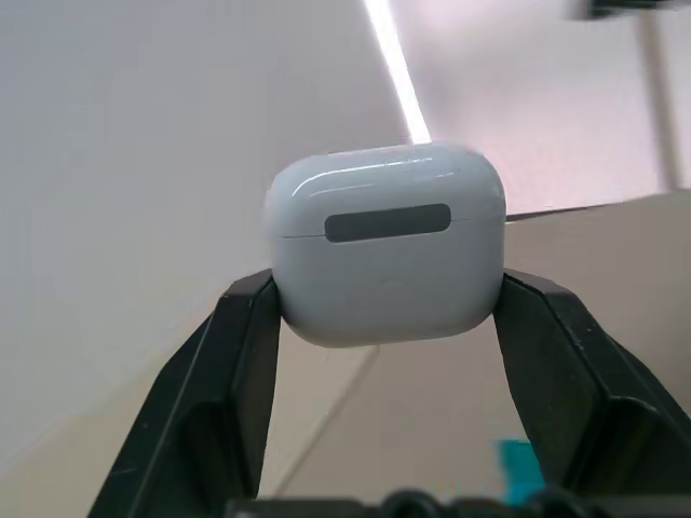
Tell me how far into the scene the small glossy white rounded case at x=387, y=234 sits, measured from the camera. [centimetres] 8.3 centimetres
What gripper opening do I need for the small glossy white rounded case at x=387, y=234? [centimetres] 4.6 centimetres
